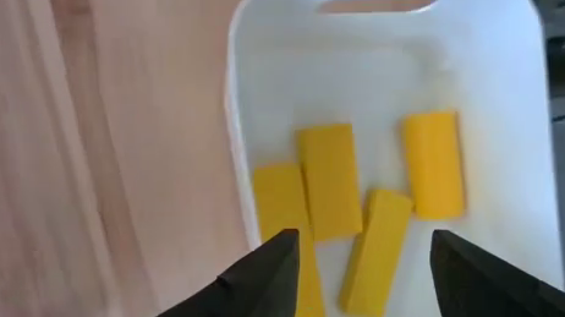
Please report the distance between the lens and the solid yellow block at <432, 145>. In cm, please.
around 22.9 cm

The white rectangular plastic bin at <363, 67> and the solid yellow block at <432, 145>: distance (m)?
around 0.059 m

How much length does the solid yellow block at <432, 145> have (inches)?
around 2.5 in

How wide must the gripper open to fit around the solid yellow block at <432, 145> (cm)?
around 3.1 cm

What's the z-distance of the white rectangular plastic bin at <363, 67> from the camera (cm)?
around 22.8 cm

